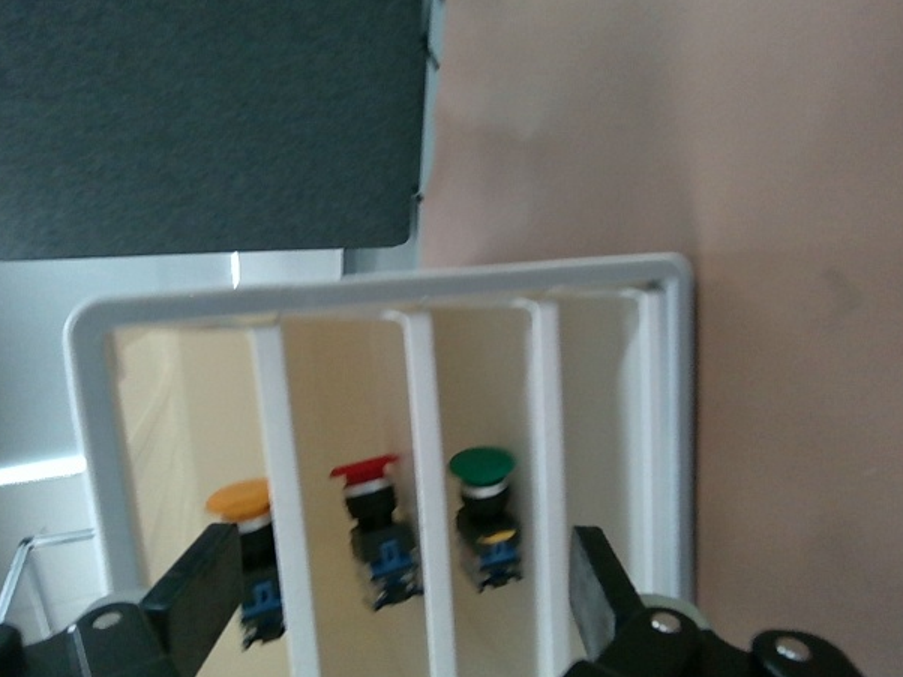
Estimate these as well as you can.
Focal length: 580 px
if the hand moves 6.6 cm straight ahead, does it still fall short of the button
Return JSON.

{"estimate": true}

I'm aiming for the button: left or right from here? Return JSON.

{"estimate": "left"}

